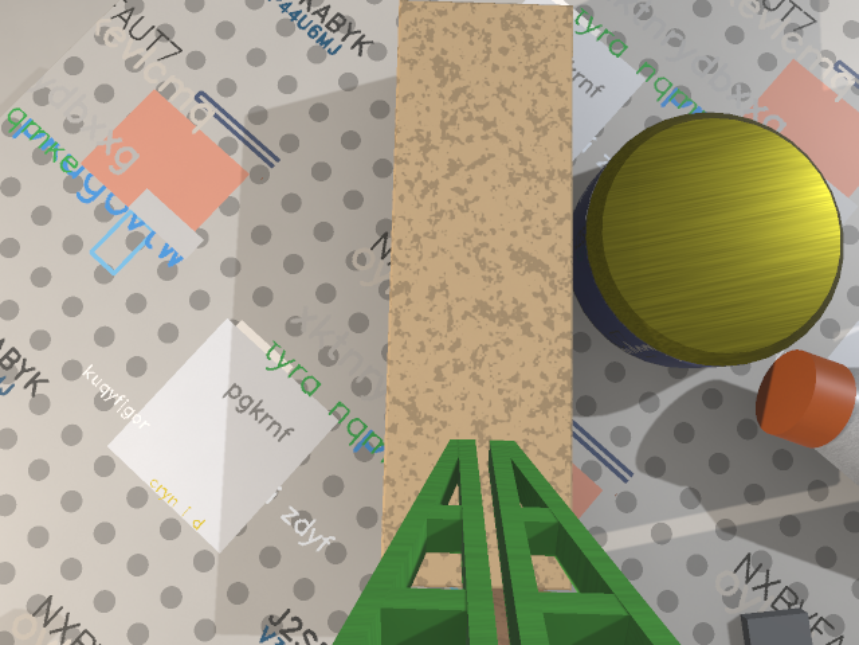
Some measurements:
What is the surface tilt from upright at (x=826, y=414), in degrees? 70°.
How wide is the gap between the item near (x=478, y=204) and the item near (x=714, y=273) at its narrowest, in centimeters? 0.8 centimeters.
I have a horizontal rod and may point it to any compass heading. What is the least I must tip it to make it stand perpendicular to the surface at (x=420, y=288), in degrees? 90°.
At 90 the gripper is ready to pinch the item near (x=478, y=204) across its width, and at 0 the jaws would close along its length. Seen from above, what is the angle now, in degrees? 90°.
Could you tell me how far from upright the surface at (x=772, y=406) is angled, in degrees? 0°.
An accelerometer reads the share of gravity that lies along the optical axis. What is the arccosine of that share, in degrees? 6°.
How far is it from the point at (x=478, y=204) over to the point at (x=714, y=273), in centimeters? 7.9 centimeters.
